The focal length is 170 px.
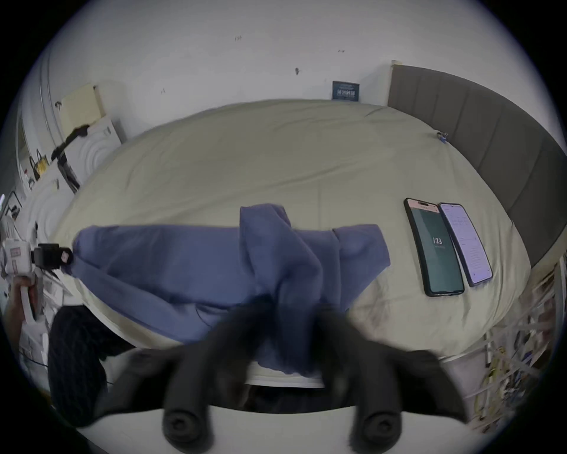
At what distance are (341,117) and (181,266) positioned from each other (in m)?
0.614

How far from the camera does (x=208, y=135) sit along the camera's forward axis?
0.460 m

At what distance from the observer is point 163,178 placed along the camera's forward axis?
1.072 ft

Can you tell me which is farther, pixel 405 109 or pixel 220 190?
pixel 405 109

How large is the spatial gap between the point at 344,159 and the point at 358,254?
0.219m

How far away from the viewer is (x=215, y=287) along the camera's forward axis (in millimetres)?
171

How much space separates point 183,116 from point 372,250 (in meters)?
1.421

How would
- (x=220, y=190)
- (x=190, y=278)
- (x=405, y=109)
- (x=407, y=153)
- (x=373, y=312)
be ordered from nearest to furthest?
(x=373, y=312) < (x=190, y=278) < (x=220, y=190) < (x=407, y=153) < (x=405, y=109)

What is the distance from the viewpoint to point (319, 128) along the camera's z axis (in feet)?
1.343

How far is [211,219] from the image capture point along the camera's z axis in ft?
0.774

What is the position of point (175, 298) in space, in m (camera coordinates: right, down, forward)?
(-0.131, 0.085, 0.163)

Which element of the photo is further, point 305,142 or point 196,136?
point 196,136

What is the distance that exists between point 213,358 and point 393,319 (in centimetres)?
17.8

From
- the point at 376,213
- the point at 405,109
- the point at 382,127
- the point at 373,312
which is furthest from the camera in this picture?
the point at 405,109

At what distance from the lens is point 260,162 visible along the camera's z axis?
31.6 centimetres

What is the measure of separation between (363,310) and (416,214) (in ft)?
0.572

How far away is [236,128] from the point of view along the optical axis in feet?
1.539

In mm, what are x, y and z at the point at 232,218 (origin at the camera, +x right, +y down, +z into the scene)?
(-73, -13, 234)

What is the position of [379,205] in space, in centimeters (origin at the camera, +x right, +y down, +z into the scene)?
(14.8, -3.3, 23.0)

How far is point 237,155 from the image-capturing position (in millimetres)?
342

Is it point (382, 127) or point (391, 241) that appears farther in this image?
point (382, 127)

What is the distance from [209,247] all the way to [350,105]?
2.814ft

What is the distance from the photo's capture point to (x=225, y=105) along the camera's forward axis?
2.936ft
